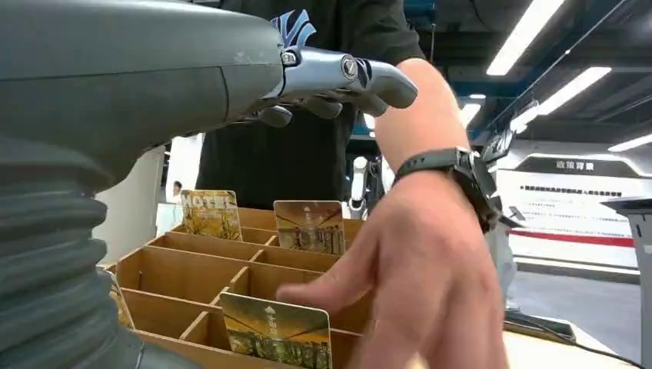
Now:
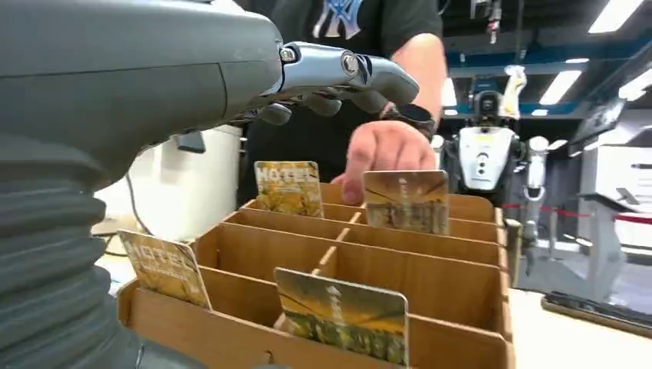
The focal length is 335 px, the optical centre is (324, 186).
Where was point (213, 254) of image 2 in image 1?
[135, 276]
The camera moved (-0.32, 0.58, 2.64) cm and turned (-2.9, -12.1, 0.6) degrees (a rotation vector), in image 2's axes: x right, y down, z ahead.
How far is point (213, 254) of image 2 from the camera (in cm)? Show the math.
Match in image 1: (135, 276)
Lens distortion: small
Corrected for the turn = (135, 276) rotated by (2.9, 12.1, -0.6) degrees = (222, 252)
Parallax in x = 222 - 213 = 9 px, too small to triangulate
Depth by eye ≈ 26.0 cm
